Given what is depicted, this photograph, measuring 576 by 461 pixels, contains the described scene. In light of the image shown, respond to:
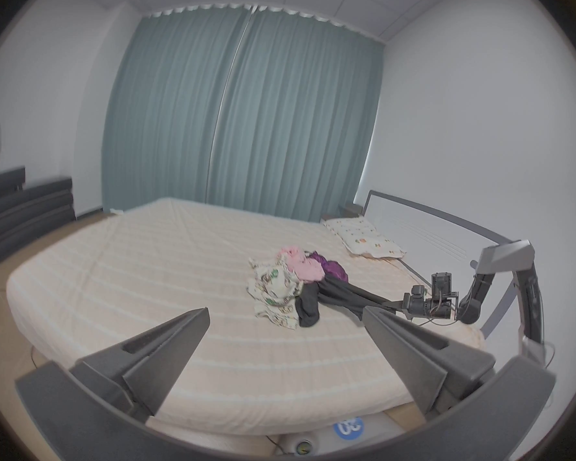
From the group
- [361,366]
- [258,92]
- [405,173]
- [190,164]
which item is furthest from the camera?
[190,164]

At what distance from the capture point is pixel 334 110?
62.13 inches

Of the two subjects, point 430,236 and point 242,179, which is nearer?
point 430,236

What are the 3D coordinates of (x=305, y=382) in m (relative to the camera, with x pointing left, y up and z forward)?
(-0.043, -0.350, 0.304)

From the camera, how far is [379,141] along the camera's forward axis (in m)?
1.555

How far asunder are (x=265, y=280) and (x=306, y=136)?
162.4cm

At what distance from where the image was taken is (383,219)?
53.35 inches

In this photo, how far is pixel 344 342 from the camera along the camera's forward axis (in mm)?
432

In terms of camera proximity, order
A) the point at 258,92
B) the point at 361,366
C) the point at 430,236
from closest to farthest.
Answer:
the point at 361,366 < the point at 430,236 < the point at 258,92

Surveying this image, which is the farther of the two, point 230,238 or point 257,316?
point 230,238

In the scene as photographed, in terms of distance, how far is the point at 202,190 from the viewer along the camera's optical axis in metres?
1.715

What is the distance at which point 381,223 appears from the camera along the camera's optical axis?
1374 mm

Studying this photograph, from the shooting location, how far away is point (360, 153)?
1787 millimetres

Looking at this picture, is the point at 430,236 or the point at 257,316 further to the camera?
the point at 430,236

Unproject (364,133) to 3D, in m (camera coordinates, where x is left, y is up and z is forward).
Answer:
(-0.902, 1.135, 1.697)

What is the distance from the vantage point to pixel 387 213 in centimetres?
131.7

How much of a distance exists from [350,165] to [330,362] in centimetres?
194.3

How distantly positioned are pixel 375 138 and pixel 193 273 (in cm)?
209.0

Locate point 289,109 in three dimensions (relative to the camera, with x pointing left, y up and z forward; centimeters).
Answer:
(-2.1, 127.3, 152.7)

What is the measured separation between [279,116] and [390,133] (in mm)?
1149

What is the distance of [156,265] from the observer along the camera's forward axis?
0.534 meters

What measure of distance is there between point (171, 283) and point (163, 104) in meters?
2.045

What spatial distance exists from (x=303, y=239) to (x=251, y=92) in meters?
1.597
